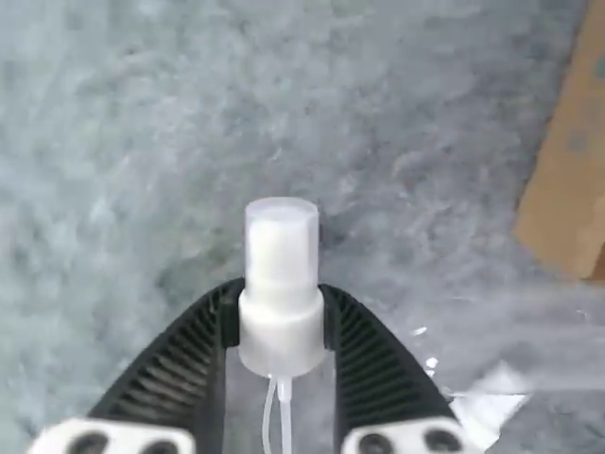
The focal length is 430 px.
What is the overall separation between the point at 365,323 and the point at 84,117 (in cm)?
14.1

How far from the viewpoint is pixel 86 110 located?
173 millimetres

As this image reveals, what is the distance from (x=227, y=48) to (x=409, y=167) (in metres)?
0.084

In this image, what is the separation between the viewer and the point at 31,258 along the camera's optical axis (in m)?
0.192

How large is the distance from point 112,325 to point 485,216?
17.0 cm

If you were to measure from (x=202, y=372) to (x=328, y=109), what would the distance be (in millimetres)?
109

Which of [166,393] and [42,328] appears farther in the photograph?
[42,328]

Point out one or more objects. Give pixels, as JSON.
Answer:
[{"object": "cardboard box", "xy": [567, 161]}, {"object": "clear bottle", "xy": [492, 383]}]

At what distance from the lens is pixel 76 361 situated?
20.5 centimetres

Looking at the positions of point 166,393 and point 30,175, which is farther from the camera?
point 30,175

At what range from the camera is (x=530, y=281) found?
0.571ft

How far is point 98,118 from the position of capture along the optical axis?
6.84 inches

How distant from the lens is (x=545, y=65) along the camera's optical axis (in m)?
0.153

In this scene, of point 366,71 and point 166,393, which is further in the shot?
point 366,71

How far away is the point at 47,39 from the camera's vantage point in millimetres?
168

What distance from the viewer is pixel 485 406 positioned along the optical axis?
0.623ft

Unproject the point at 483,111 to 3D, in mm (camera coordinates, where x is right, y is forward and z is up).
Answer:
(64, 159, 43)

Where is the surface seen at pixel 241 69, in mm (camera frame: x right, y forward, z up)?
(-27, 164, 61)
